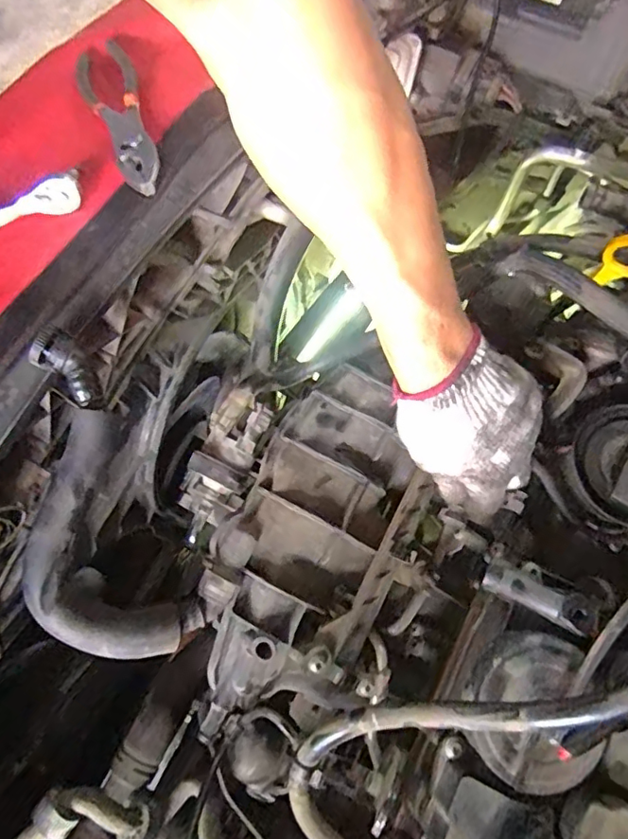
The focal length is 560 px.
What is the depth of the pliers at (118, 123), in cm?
44.9
